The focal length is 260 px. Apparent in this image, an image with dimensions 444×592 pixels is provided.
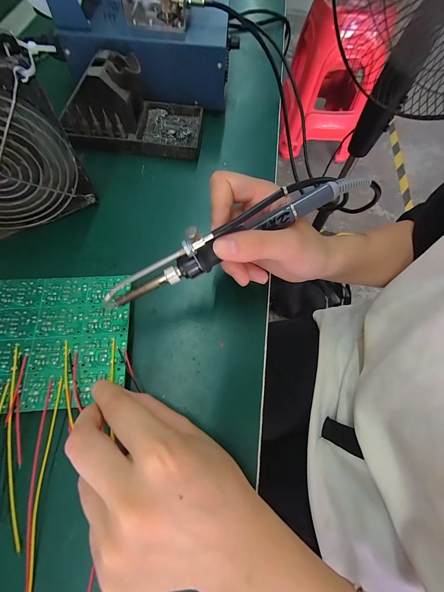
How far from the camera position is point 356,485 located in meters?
0.276

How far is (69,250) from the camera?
10.29 inches

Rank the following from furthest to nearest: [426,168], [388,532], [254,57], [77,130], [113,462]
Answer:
[426,168], [254,57], [77,130], [388,532], [113,462]

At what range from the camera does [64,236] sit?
0.259 m

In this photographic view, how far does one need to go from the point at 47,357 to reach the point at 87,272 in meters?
0.102

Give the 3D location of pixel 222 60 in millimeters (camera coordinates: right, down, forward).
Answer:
(1, -258, 283)

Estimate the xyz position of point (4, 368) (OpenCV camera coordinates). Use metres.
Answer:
(-0.157, 0.052, 0.187)

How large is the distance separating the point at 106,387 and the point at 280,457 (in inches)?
9.77

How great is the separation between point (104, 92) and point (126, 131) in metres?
0.037

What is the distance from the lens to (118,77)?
9.91 inches

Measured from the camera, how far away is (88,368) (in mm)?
191

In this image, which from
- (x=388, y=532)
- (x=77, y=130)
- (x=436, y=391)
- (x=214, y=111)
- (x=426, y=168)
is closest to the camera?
(x=436, y=391)

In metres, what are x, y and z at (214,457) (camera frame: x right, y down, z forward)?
(-0.004, 0.090, 0.145)

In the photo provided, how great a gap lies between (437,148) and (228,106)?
1.841m

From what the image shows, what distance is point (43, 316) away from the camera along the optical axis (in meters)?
0.204

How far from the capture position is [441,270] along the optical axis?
224 mm

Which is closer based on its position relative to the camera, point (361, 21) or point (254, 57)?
point (254, 57)

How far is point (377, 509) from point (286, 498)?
0.299 ft

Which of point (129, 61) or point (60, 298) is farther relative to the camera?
point (129, 61)

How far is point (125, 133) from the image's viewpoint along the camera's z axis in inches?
11.16

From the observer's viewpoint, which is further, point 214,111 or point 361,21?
point 361,21

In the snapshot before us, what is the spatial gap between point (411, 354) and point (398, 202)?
142.6 centimetres

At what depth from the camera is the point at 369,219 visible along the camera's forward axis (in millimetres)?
1276
